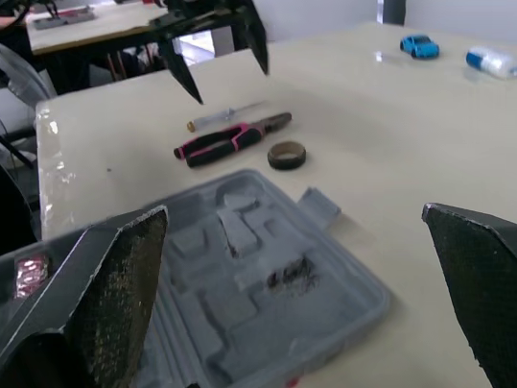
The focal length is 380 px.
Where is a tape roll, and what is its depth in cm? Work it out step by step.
Position in the image: (286, 156)
Endpoints: (268, 156), (305, 156)
Apparent size = 305 − 268 = 37 px
Actual size ≈ 3.8 cm
Distance from the camera = focal length × actual size ÷ apparent size = 380 × 3.8 ÷ 37 = 39.0 cm
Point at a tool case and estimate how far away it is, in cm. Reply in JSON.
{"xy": [263, 299], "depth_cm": 23.8}
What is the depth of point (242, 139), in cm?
42.4
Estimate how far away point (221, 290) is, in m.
0.249
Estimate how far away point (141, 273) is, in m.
0.081
